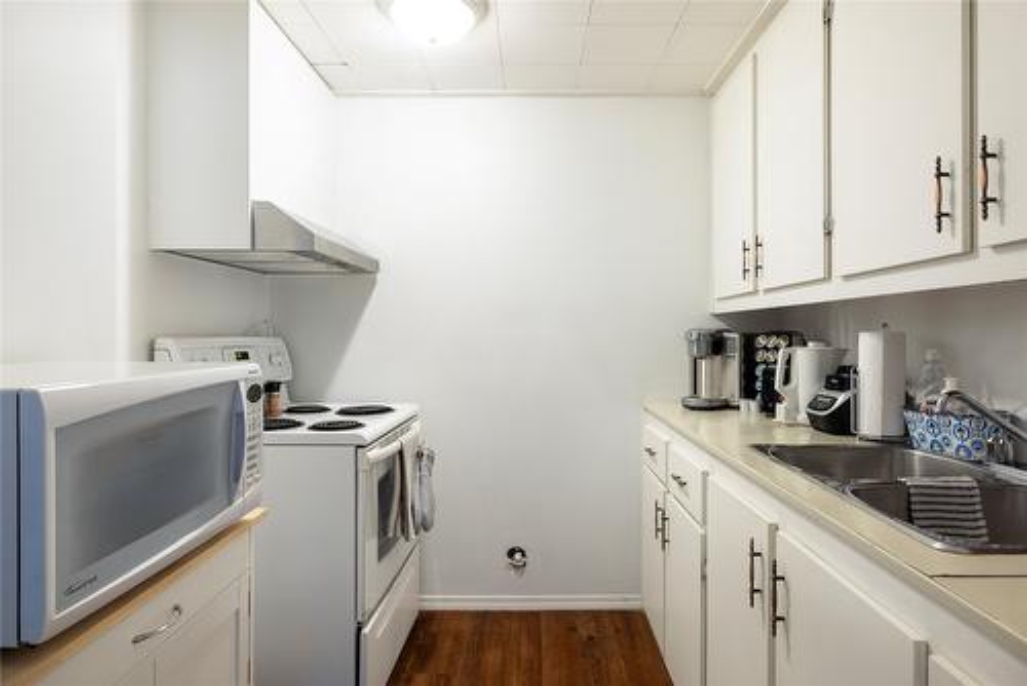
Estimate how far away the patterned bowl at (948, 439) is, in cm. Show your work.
Edge pixels: (906, 428), (1004, 438)
True span ≈ 22.6 cm
Span in pixels = √((1004 - 906)² + (438 - 428)²) = 99 px
Focal length ≈ 600 px
Depth = focal length × true span / span in pixels = 600 × 22.6 / 99 = 137.0 cm
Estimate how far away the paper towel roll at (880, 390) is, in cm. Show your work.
Edge pixels: (880, 327), (880, 440)
True span ≈ 29.7 cm
Span in pixels = 440 - 327 = 113 px
Depth = focal length × true span / span in pixels = 600 × 29.7 / 113 = 157.7 cm
